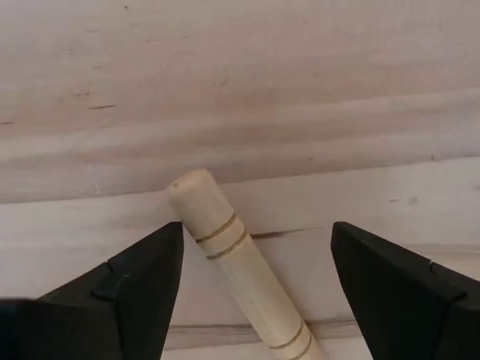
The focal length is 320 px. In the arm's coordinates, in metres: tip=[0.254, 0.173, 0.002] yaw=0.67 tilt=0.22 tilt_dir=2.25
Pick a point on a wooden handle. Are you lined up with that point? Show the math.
Wooden handle: pixel (200, 203)
Going straight down, the gripper lands at: (258, 232)
Error right in the picture ≈ -0.019 m
Error up in the picture ≈ 0.013 m
Picture right, in the arm's axes = (cos(yaw), sin(yaw)) = (cos(0.67), sin(0.67)) = (0.784, 0.621)
Picture up, in the arm's axes = (-sin(yaw), cos(yaw)) = (-0.621, 0.784)
Move = error right · picture right + error up · picture up = -0.019 · (0.784, 0.621) + 0.013 · (-0.621, 0.784) = (-0.023, -0.002) m
Target = tip + move = (0.254, 0.173) + (-0.023, -0.002) = (0.231, 0.171) m
Length of the move = √((-0.023)² + (-0.002)²) = 0.023 m
Lined up (within 0.02 m)? 0.023 ≥ 0.02, so no
